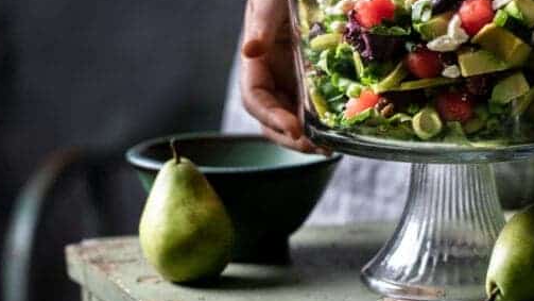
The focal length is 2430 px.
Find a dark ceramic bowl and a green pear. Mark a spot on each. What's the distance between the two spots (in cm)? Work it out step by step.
Dark ceramic bowl: pixel (248, 183), depth ≈ 161.8 cm
Green pear: pixel (185, 224), depth ≈ 156.0 cm
Difference across the image ≈ 4.6 cm
Depth difference = 161.8 - 156.0 = 5.8 cm
Total distance = √(difference across the image² + depth difference²) = √(4.6² + 5.8²) = 7.4 cm
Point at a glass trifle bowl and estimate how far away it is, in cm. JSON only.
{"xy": [450, 63], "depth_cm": 146.1}
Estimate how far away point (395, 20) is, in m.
1.465
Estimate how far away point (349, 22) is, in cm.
148.1
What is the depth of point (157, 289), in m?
1.575
